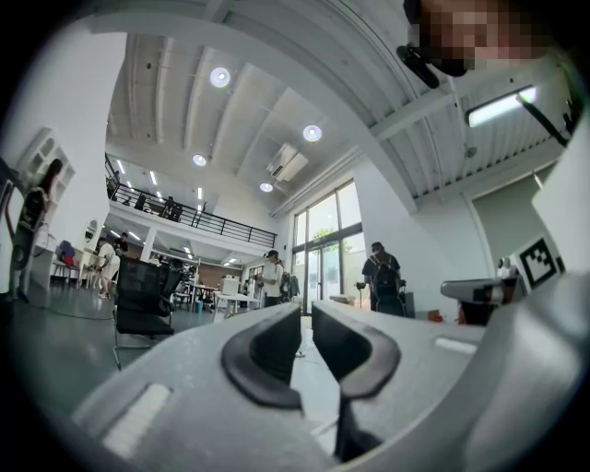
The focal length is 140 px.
(1) So how far away from us is the surface at (x=358, y=142) in this picture? In metres, please.
Solution: 1.20 m
(2) what depth is the surface at (x=279, y=183) at
In metres, please.
Solution: 5.71 m
(3) The surface at (x=384, y=217) vs the surface at (x=369, y=194): is the first one nearer the camera?
Solution: yep
(4) Distance of the surface at (x=369, y=194) relative to the surface at (x=309, y=336)? In metres, please.
Solution: 3.55 m
(5) Which of these two is further from the camera: the surface at (x=346, y=258), the surface at (x=309, y=336)?
Solution: the surface at (x=346, y=258)
(6) Give me the depth of the surface at (x=183, y=169). In metres, please.
Solution: 4.57 m
(7) Distance of the surface at (x=279, y=183) relative to the surface at (x=384, y=217)? In metres, please.
Solution: 4.37 m
(8) Tell me how far it is between the surface at (x=358, y=142) and the surface at (x=346, y=258). In metres, please.
Solution: 3.09 m
